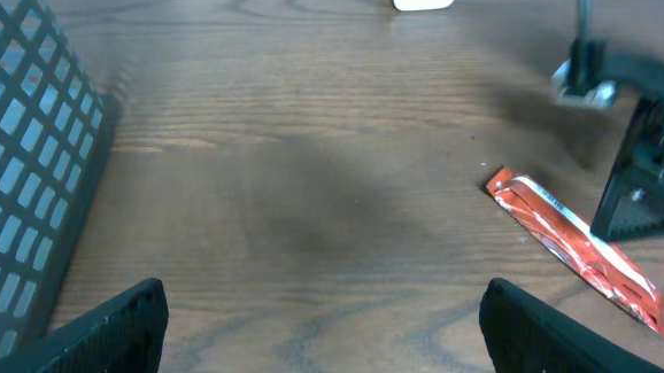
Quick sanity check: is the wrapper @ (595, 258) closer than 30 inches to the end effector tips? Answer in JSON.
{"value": true}
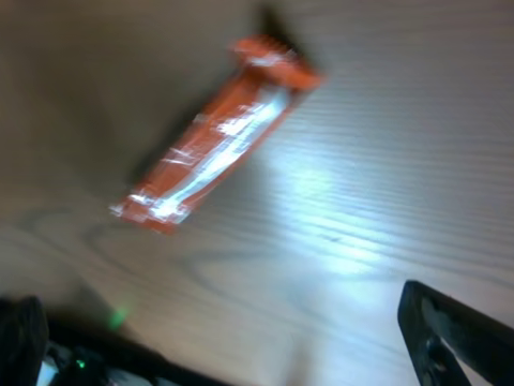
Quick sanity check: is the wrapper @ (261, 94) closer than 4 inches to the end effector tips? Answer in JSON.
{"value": false}
